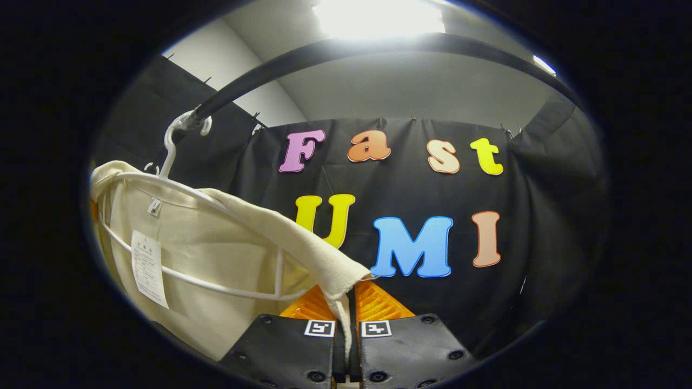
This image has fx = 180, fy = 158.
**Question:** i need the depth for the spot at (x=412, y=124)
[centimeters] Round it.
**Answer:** Roughly 82 centimeters

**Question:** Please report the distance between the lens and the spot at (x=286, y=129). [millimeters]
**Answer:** Roughly 978 millimeters

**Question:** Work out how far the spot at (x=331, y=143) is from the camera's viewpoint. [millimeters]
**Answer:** Roughly 852 millimeters

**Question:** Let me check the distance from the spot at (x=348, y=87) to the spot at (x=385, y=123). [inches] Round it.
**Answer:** Roughly 53 inches

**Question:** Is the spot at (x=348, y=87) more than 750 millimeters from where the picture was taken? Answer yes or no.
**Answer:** Yes

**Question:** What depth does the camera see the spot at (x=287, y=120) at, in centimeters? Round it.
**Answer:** Roughly 198 centimeters

